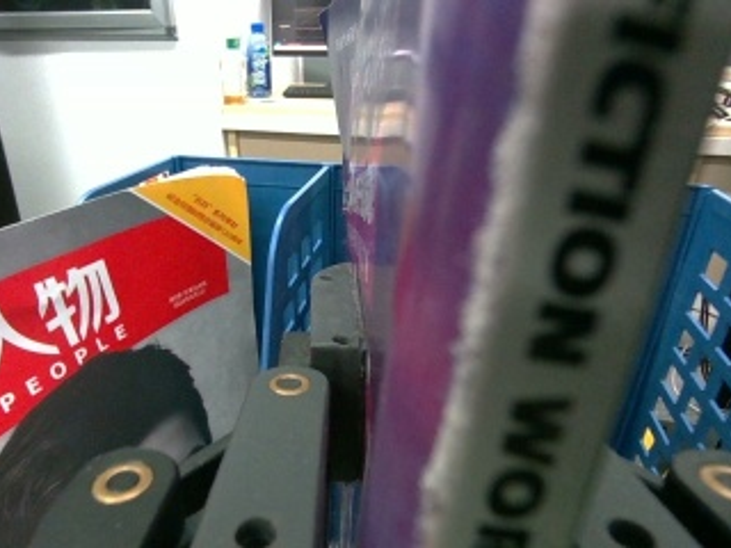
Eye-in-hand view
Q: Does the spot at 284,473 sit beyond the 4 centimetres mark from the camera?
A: Yes
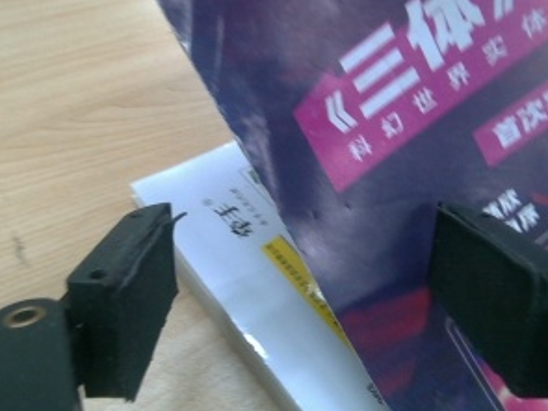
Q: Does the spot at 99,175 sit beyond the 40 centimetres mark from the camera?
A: No
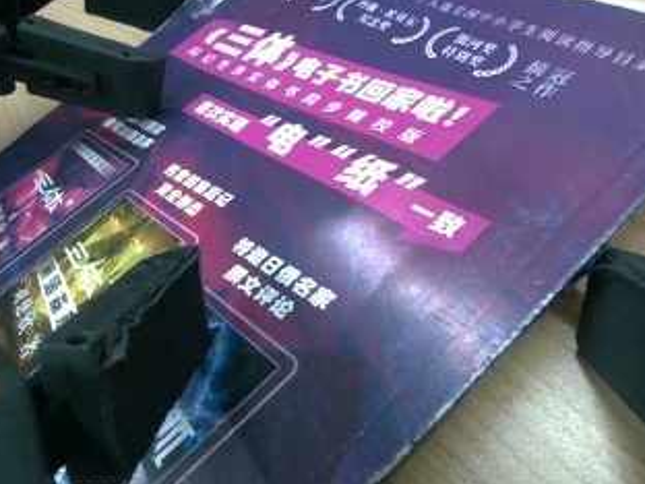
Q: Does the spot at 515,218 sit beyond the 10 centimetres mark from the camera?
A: No
